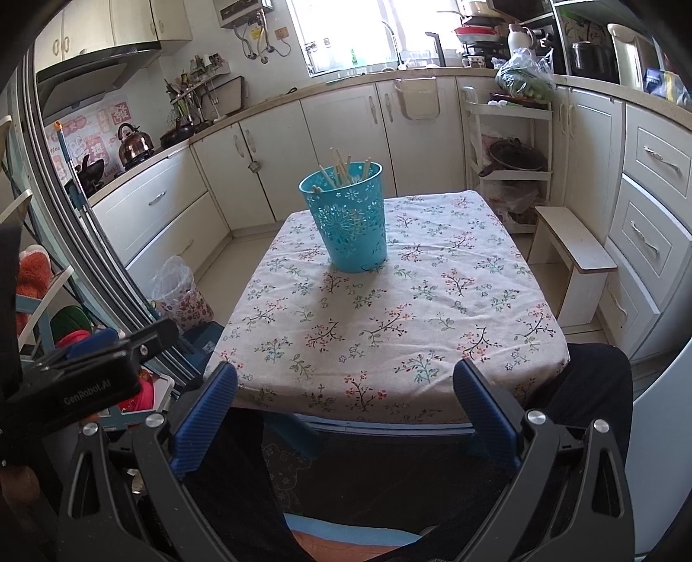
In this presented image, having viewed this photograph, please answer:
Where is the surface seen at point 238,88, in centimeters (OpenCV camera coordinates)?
(-74.7, -139.4, 134.1)

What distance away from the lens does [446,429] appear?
588mm

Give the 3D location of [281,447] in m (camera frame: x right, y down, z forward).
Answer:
(-0.186, 0.452, 0.653)

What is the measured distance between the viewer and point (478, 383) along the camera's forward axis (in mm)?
91

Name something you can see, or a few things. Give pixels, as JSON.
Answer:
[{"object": "stool", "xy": [575, 255]}]

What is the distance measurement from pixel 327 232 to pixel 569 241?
756mm

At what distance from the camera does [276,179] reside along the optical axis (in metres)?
1.35

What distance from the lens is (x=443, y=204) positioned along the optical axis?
56.0 cm

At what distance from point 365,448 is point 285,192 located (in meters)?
1.32

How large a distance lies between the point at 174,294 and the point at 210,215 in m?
0.74

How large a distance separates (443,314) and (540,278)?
0.83m

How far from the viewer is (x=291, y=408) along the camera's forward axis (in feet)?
1.03

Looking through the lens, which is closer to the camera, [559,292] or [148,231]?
[559,292]

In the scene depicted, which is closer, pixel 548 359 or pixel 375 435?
pixel 548 359

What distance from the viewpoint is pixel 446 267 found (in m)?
0.41

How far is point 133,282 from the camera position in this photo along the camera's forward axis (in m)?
0.66

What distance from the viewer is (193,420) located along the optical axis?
71 mm

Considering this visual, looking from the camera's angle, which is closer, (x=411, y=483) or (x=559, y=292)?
(x=411, y=483)
